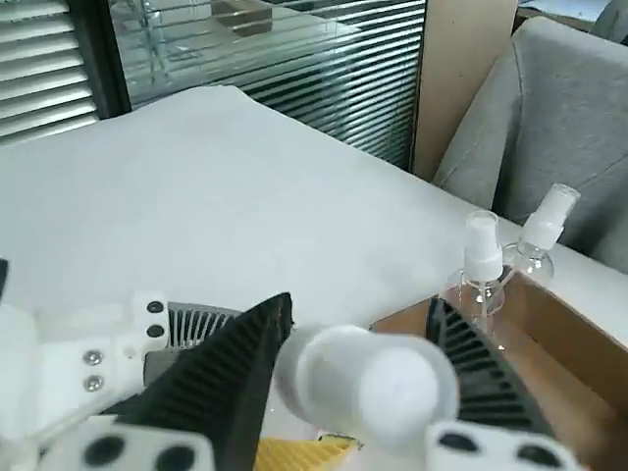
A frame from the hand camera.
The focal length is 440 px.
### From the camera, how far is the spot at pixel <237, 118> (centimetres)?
~67.2 cm

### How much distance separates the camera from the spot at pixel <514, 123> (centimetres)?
~51.7 cm

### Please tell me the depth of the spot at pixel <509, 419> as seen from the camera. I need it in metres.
~0.084 m

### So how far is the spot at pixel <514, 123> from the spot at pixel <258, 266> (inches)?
~13.3 in

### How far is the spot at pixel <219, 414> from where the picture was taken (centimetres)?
~8.6 cm

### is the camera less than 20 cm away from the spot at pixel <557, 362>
Nope

